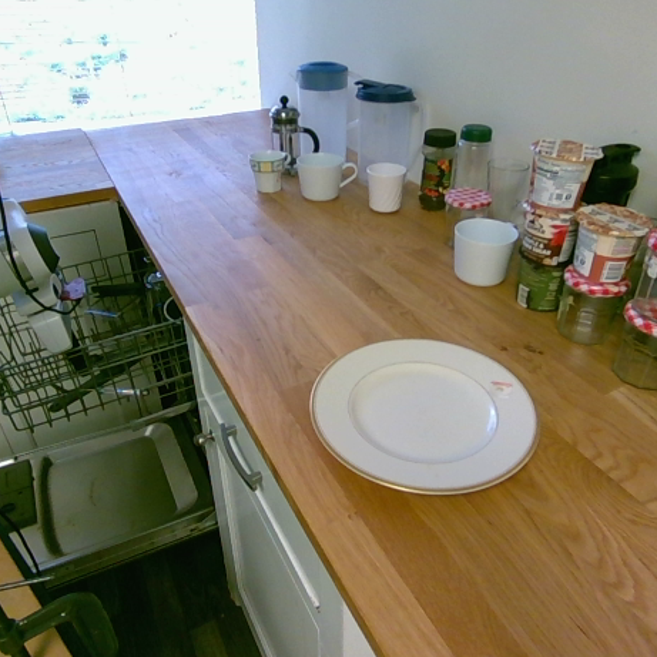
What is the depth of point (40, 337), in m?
0.914
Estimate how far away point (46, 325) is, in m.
0.913
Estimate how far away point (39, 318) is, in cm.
90.9
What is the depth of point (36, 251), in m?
0.835
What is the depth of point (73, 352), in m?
1.024
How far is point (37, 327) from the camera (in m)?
0.909
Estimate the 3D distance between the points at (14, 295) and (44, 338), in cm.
8.7
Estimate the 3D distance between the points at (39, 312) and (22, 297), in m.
0.038
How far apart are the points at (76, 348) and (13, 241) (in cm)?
26.6
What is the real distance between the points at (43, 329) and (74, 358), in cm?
13.2
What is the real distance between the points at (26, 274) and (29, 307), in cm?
8.5
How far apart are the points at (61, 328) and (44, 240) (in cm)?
16.2
